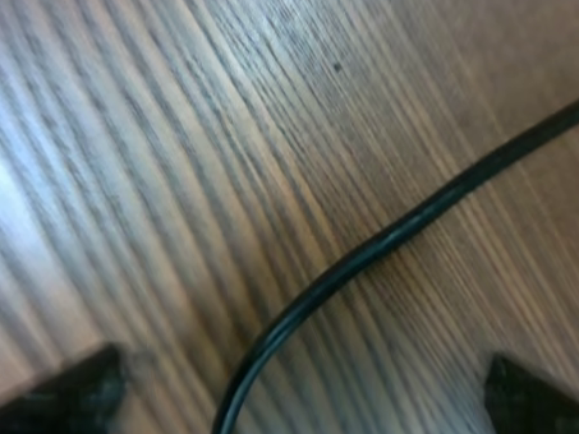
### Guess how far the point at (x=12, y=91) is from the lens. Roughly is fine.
About 11 cm

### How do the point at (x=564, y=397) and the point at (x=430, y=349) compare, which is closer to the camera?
The point at (x=564, y=397)

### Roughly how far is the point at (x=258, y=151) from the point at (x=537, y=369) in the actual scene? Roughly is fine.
About 11 cm

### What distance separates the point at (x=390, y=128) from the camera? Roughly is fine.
About 11 cm

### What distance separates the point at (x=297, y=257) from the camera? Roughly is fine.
About 12 cm

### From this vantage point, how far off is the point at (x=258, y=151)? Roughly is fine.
About 11 cm

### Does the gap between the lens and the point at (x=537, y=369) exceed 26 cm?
No

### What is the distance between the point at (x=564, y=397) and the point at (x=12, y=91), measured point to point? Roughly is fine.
About 14 cm

